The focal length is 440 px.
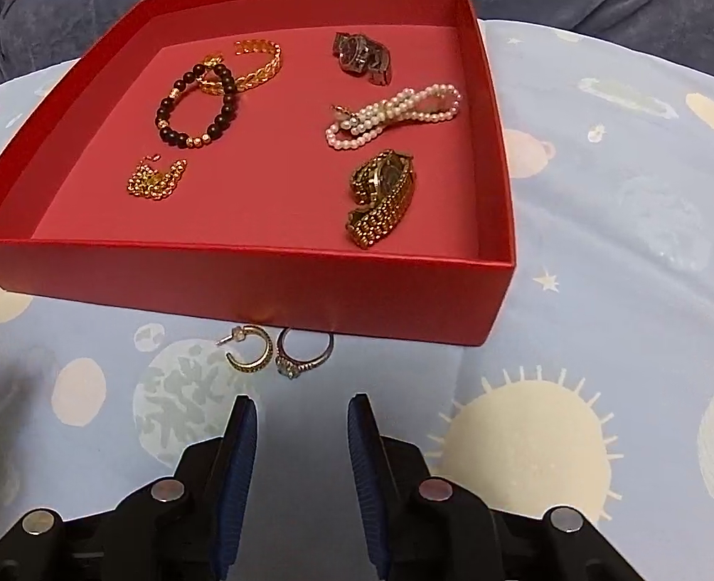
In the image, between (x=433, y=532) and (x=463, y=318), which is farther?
(x=463, y=318)

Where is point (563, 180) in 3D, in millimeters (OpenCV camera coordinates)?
(96, -50, 182)

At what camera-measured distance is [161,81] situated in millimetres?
265

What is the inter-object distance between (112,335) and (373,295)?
11.4 cm

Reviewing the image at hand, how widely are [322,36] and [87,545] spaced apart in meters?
0.309

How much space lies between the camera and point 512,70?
0.228 meters

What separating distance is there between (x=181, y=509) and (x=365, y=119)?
0.184 meters

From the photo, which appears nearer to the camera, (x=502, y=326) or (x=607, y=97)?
(x=502, y=326)

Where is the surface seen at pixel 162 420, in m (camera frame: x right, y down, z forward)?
(-0.070, 0.048, 0.144)

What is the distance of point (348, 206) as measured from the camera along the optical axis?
18.6cm

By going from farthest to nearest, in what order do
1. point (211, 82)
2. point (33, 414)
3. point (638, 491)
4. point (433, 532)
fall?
point (211, 82) → point (33, 414) → point (638, 491) → point (433, 532)

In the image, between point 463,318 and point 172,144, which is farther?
point 172,144

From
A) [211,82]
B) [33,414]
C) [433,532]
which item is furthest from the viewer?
[211,82]

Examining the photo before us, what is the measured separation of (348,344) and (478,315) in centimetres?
4.9

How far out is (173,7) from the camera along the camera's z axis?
263mm

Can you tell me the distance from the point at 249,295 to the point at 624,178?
0.181 metres

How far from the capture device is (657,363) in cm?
13.8

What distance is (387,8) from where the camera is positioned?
259 mm

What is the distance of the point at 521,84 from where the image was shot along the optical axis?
0.220m

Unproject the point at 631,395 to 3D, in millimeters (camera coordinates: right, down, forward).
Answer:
(101, 37, 133)

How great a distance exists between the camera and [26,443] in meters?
0.139

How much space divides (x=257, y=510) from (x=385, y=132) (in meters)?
0.177

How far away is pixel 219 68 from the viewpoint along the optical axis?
0.236 meters
